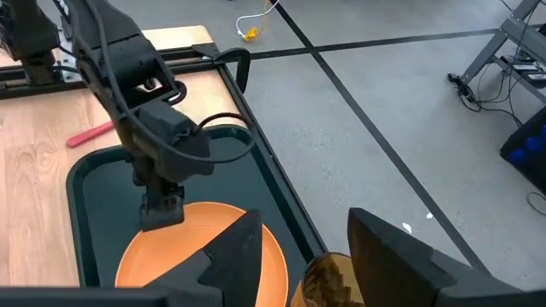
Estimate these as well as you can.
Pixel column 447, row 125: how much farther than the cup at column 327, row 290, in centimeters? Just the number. 188.6
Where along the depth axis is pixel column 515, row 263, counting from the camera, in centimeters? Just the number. 170.4
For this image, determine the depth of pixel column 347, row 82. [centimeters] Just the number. 242.7
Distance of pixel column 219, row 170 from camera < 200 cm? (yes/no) yes
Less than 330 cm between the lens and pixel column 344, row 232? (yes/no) yes
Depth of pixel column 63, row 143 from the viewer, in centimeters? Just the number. 60.6
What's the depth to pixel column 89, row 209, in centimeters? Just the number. 53.5
